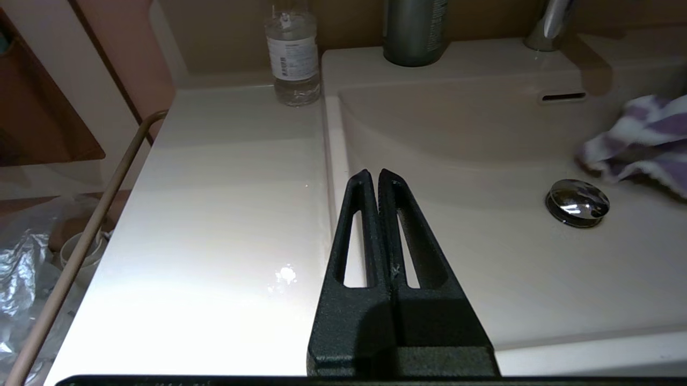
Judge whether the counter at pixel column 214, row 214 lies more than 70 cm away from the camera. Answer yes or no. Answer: No
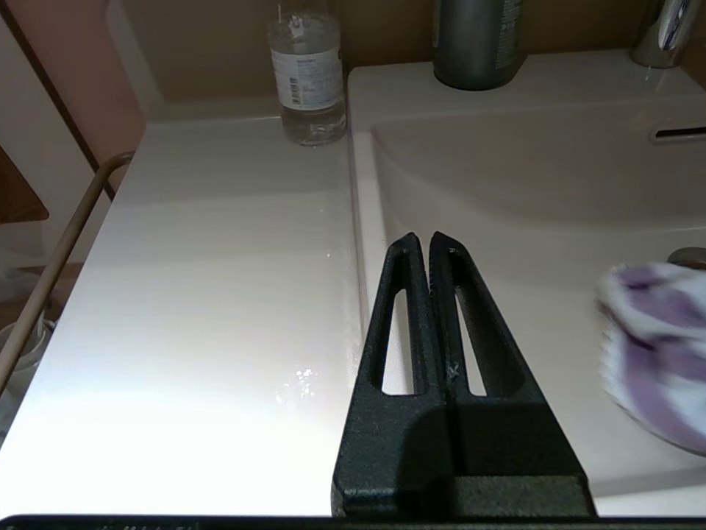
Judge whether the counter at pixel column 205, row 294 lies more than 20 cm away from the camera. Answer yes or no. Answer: Yes
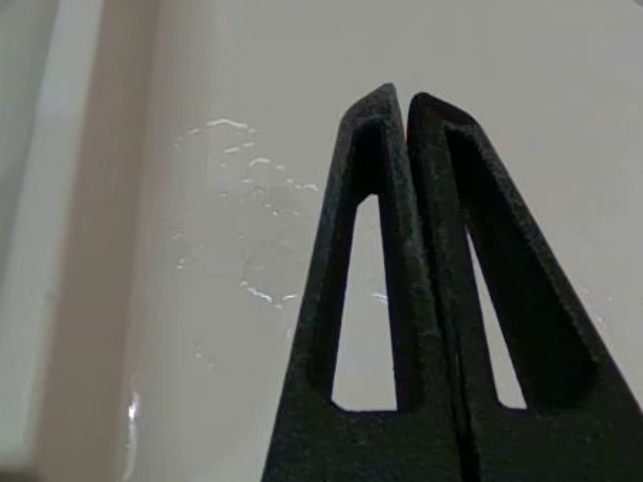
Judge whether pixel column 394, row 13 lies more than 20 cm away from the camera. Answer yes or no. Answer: Yes
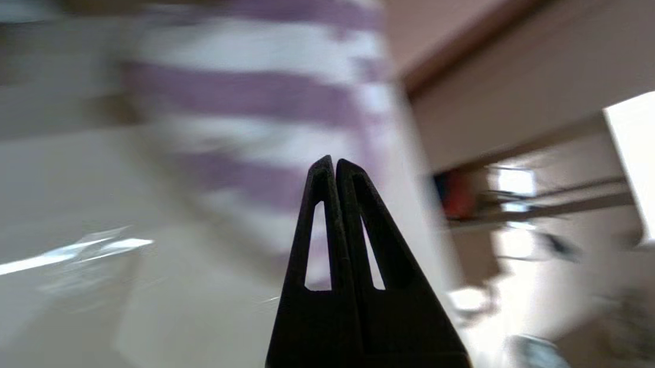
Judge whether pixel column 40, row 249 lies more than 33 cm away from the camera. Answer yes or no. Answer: No
